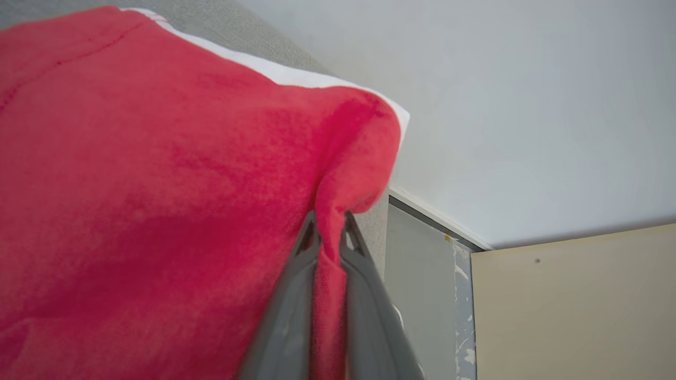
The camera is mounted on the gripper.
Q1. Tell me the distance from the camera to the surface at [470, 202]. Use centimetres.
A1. 78.0

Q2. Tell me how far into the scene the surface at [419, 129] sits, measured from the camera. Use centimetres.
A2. 53.9

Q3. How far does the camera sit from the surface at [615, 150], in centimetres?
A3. 46.4

